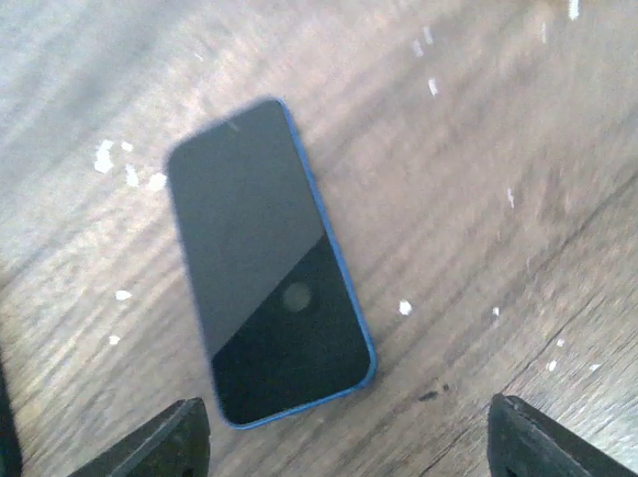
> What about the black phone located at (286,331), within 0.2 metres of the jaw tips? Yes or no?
Yes.
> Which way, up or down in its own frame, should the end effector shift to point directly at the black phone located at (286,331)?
Down.
